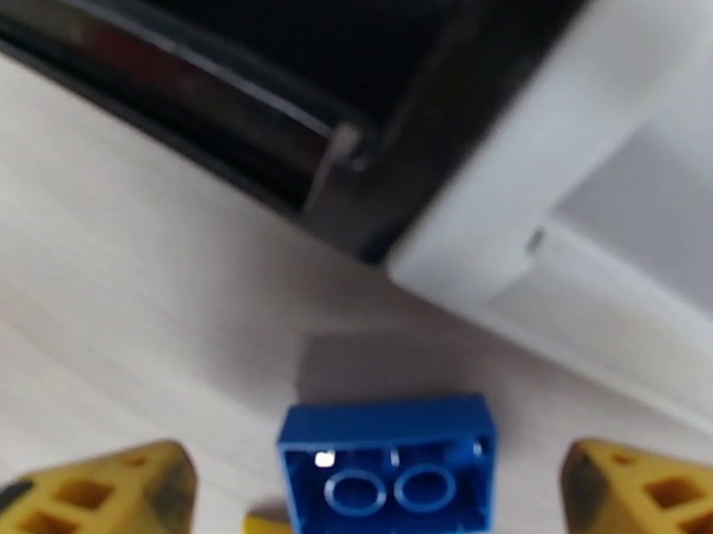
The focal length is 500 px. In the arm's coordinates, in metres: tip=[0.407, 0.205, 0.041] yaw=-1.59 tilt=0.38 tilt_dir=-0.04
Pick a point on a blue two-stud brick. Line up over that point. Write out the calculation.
Blue two-stud brick: pixel (383, 473)
Going straight down, the gripper lands at: (393, 450)
Offset right in the picture ≈ -0.003 m
Offset up in the picture ≈ -0.005 m
Picture right, in the arm's axes = (cos(yaw), sin(yaw)) = (cos(-1.59), sin(-1.59)) = (-0.019, -1.000)
Picture up, in the arm's axes = (-sin(yaw), cos(yaw)) = (1.000, -0.019)
Move = offset right · picture right + offset up · picture up = -0.003 · (-0.019, -1.000) + (-0.005) · (1.000, -0.019) = (-0.005, 0.003) m
New position = tip + move = (0.407, 0.205) + (-0.005, 0.003) = (0.402, 0.208) m
Distance to move = √((-0.005)² + 0.003²) = 0.006 m
Lined up before moving (within 0.02 m)? 0.006 < 0.02, so yes
